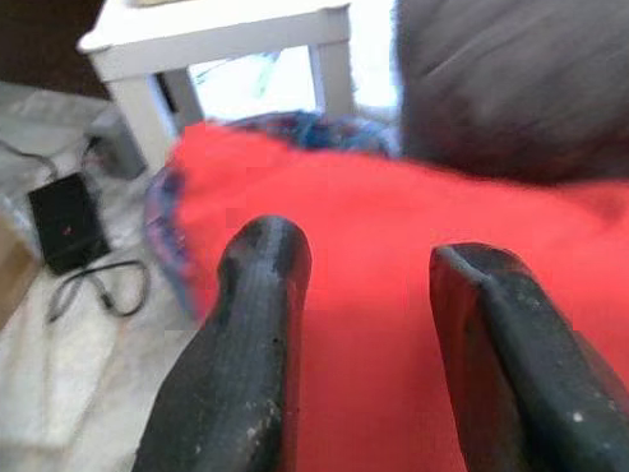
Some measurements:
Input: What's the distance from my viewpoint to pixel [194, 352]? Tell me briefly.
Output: About 0.066m.
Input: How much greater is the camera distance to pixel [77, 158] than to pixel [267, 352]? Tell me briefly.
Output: Around 0.989m, I think.
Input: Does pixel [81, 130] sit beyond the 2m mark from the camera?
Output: No.
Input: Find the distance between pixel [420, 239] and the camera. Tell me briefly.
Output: 0.144m, roughly.
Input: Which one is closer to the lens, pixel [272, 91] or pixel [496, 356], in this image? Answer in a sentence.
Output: Pixel [496, 356] is closer to the camera.
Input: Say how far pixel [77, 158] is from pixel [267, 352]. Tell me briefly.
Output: 1.107m
